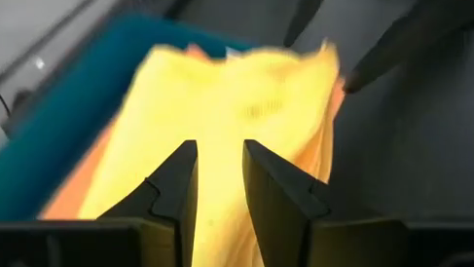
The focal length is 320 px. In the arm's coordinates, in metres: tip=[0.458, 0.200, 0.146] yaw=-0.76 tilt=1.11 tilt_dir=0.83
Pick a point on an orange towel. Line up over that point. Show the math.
Orange towel: pixel (78, 191)
Where the gripper would land: (216, 236)
Offset right in the picture ~ -0.094 m
Offset up in the picture ~ 0.044 m
Picture right, in the arm's axes = (cos(yaw), sin(yaw)) = (cos(-0.76), sin(-0.76)) = (0.725, -0.689)
Picture up, in the arm's axes = (-sin(yaw), cos(yaw)) = (0.689, 0.725)
Move = offset right * picture right + offset up * picture up = -0.094 * (0.725, -0.689) + 0.044 * (0.689, 0.725) = (-0.038, 0.097) m
Goal = tip + move = (0.458, 0.200) + (-0.038, 0.097) = (0.420, 0.297) m
Distance to move = sqrt((-0.038)**2 + 0.097**2) = 0.104 m
Lined up already (within 0.02 m)? 0.104 >= 0.02, so no
